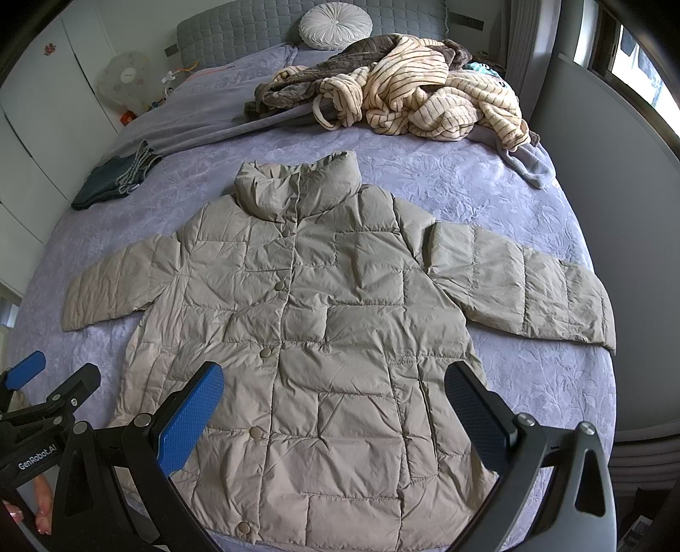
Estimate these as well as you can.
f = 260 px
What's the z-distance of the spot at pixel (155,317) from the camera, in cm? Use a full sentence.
Measured from the camera, the spot at pixel (155,317) is 35.5 cm away.
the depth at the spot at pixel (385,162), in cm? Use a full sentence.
From the lens, the spot at pixel (385,162) is about 48.9 cm away.
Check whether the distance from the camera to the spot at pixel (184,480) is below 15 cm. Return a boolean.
False
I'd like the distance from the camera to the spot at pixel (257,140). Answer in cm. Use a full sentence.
Along the camera's viewing axis, the spot at pixel (257,140) is 58.7 cm out.
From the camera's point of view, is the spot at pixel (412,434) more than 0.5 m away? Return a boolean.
False
